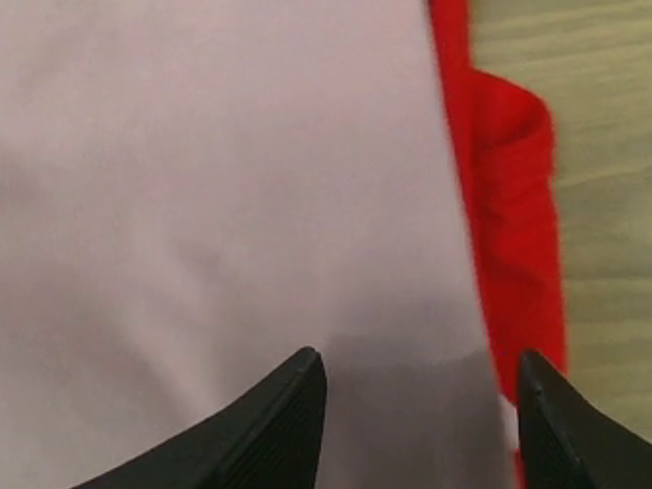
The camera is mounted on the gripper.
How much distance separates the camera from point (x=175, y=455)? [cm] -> 9.6 cm, roughly.
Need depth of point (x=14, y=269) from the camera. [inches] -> 7.3 in, roughly.
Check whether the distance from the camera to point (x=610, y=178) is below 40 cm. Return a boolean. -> True
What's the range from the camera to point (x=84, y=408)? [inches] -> I'd estimate 7.2 in.
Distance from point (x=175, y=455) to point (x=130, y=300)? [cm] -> 8.8 cm or so.
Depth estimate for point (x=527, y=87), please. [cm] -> Roughly 19.3 cm.
